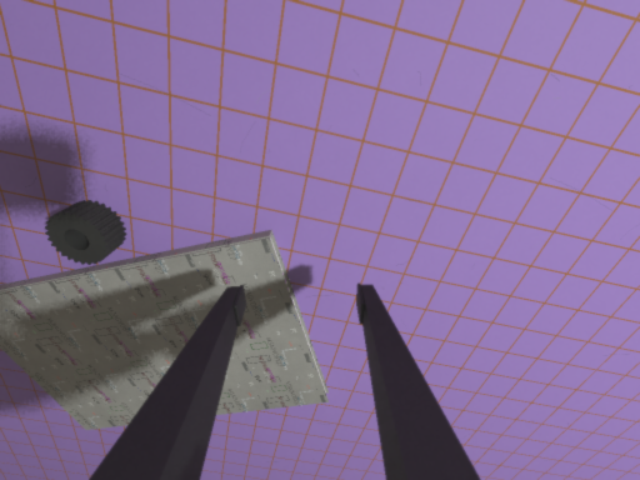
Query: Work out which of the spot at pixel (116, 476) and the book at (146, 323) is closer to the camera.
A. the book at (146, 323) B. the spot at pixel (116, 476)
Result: B
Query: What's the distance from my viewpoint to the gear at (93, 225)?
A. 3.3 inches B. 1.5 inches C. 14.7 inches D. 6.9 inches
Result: D
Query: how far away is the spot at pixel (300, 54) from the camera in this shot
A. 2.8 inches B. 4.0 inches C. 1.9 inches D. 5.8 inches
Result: D
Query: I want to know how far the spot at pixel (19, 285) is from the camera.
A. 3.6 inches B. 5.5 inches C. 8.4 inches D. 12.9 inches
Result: C
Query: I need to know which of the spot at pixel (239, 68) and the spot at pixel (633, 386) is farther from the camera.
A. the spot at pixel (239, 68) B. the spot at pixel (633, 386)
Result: B
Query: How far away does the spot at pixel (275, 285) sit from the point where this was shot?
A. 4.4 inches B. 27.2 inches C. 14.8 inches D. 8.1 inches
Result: D
